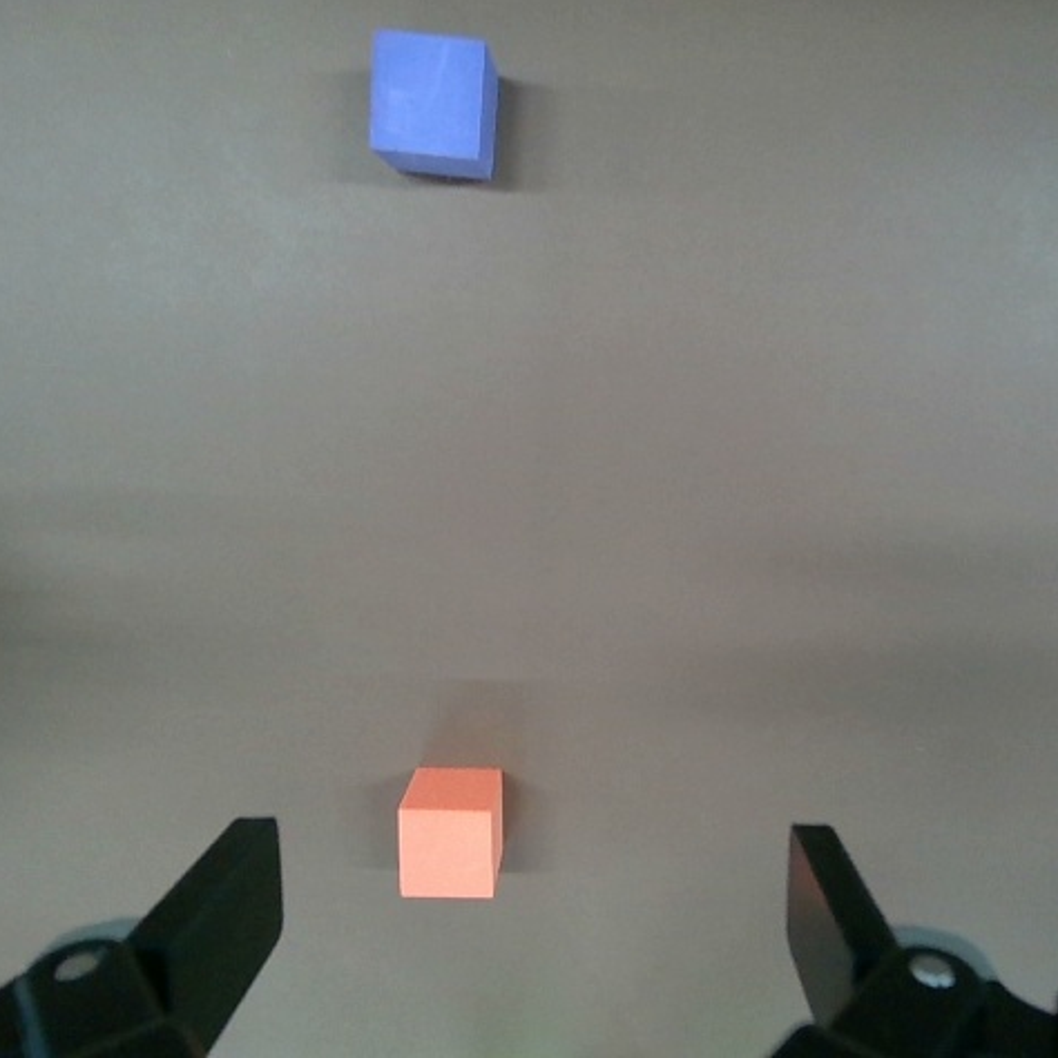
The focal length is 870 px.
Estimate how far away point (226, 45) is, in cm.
50.5
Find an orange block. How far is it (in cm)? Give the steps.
Pixel: (451, 806)
Edge pixels: (450, 768), (450, 896)
Size in pixels = 896 - 768 = 128 px
Actual size: about 8.2 cm
Distance from the camera = focal length * actual size / size in pixels = 870 * 8.2 / 128 = 55.7 cm
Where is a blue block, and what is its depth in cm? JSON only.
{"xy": [431, 81], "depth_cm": 45.4}
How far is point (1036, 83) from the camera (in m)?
0.514
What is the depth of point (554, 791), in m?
0.610
